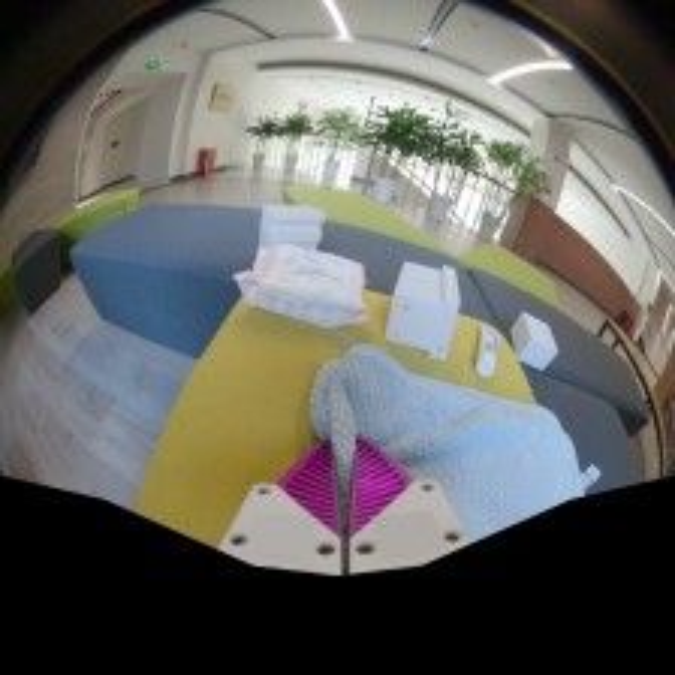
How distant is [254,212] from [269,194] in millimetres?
2592

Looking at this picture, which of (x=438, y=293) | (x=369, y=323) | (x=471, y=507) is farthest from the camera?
(x=369, y=323)

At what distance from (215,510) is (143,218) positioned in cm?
96.9

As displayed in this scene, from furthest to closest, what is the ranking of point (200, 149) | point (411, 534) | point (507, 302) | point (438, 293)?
1. point (200, 149)
2. point (507, 302)
3. point (438, 293)
4. point (411, 534)

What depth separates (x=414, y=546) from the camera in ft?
0.193

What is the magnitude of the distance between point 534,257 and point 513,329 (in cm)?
465.8

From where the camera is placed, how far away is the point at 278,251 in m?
0.338

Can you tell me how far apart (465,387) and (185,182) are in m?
4.993

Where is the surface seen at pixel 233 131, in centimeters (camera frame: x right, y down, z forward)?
(-224.6, -442.7, 397.0)

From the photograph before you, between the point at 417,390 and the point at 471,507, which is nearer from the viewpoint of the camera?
the point at 471,507

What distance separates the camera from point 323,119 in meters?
4.075

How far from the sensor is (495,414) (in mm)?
211

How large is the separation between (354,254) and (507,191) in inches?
171.91

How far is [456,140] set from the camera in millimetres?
2670

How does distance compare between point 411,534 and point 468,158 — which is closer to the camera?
point 411,534

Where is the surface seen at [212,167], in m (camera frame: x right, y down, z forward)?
(-2.476, -3.347, 3.934)

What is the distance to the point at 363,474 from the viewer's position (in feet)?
0.365

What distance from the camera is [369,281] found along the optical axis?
527 millimetres

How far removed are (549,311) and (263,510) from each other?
39.26 inches

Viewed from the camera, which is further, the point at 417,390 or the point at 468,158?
the point at 468,158

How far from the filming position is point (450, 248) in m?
2.396

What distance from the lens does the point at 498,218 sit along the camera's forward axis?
3.476 metres

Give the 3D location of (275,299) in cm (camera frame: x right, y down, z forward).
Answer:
(-7.0, -4.2, 29.0)
